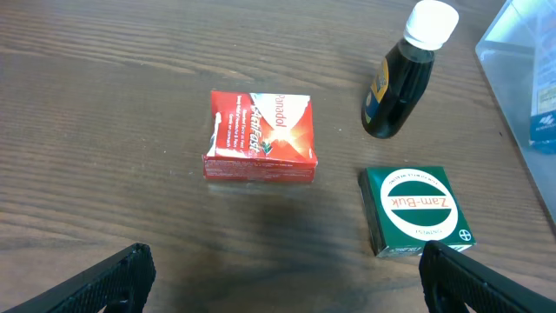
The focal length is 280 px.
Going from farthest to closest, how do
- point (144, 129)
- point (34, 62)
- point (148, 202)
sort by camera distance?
point (34, 62) → point (144, 129) → point (148, 202)

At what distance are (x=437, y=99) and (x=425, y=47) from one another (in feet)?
0.429

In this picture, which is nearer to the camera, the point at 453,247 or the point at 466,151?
the point at 453,247

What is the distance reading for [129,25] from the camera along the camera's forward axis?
0.335 m

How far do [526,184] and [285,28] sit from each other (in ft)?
1.005

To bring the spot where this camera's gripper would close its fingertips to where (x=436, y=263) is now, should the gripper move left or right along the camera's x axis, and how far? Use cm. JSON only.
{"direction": "right", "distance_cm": 4.9}

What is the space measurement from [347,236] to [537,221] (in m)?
0.164

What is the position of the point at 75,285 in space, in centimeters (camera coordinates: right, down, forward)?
(-4.7, 2.9, 6.4)

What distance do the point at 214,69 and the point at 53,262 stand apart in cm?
21.6

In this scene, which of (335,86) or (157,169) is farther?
(335,86)

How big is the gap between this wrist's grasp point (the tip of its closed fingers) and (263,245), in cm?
11.1

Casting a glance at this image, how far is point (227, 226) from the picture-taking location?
20.7cm

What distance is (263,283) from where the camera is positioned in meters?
0.187

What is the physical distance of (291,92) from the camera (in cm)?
29.3

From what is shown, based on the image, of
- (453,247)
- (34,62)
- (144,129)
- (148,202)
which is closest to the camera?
(453,247)

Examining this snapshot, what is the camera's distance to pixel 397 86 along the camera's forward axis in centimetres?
22.1

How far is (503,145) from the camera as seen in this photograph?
27.5 cm

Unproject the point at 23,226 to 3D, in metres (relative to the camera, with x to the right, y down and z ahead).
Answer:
(-0.179, 0.048, 0.194)

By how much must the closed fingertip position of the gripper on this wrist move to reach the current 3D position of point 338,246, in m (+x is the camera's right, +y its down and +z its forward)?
(0.043, 0.031, 0.110)

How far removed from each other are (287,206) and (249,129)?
0.219ft

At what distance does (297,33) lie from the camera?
35.5 cm

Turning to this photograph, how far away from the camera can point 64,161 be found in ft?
0.739

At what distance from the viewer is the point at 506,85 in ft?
0.960

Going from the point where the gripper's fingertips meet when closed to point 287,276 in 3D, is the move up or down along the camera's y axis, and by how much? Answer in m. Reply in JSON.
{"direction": "down", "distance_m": 0.047}

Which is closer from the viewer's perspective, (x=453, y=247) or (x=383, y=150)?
(x=453, y=247)

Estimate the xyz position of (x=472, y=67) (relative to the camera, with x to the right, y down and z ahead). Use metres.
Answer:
(0.238, -0.111, 0.345)
